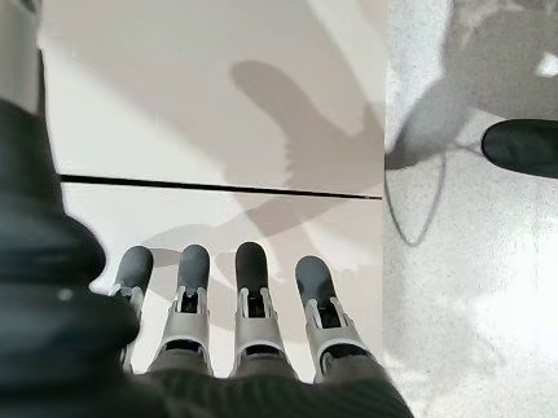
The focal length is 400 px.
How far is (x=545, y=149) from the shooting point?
0.536 m

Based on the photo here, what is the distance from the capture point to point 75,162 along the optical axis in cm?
13.9

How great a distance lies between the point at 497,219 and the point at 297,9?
396mm

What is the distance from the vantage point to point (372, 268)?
0.513 m

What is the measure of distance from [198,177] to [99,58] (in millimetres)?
79

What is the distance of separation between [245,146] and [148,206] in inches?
3.58

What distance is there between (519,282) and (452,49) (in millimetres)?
307

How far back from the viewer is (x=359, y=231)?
0.466m

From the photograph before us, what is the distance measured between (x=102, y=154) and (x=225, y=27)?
11.5 cm

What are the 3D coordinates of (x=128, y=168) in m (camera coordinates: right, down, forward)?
(-0.064, -0.017, 0.163)

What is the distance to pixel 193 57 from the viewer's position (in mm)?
197

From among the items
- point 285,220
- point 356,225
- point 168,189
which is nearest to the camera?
point 168,189

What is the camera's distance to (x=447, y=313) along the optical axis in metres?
0.575

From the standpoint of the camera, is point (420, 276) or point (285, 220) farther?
point (420, 276)

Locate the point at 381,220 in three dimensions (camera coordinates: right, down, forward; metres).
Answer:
(0.124, 0.013, 0.541)

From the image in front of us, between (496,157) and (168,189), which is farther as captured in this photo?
(496,157)

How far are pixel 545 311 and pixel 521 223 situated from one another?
102mm

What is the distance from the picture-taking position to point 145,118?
0.558 feet

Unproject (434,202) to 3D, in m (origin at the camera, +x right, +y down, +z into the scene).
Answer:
(0.200, -0.011, 0.585)

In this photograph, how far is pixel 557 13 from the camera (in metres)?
0.550

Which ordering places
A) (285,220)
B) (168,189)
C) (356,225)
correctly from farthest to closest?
(356,225)
(285,220)
(168,189)

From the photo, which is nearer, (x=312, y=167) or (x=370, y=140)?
(x=312, y=167)

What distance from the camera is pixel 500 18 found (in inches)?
22.46
